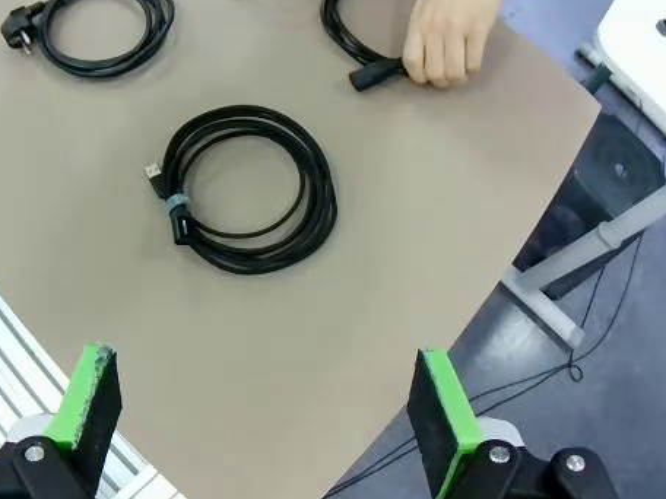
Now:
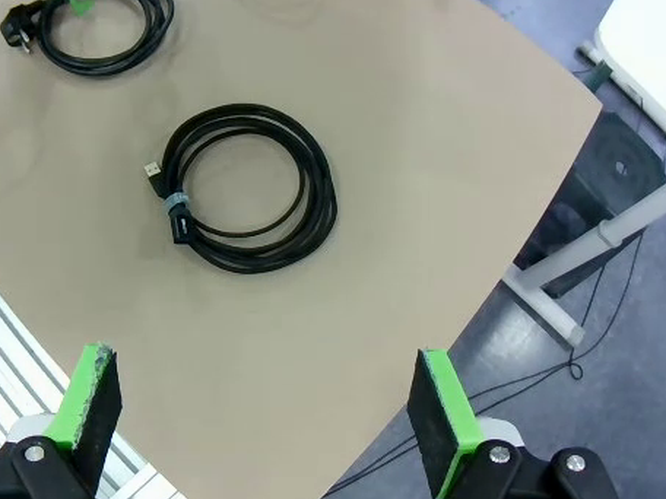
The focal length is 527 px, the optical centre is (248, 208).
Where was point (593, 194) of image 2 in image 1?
[592, 196]
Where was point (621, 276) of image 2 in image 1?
[620, 277]
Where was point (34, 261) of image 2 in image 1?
[35, 263]
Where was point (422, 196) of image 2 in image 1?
[422, 197]
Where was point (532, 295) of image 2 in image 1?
[531, 297]
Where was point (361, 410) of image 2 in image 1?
[361, 411]
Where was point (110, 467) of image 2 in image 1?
[110, 468]
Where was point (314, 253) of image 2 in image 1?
[315, 254]
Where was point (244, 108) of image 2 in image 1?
[245, 110]
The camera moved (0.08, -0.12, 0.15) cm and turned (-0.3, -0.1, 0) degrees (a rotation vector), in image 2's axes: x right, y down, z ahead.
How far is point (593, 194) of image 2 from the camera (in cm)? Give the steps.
Match in image 1: (592, 196)
Lens distortion: too large to triangulate
Depth ≈ 98.4 cm
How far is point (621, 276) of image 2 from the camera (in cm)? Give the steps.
Match in image 1: (620, 277)
Lens distortion: too large to triangulate
Depth ≈ 132.9 cm
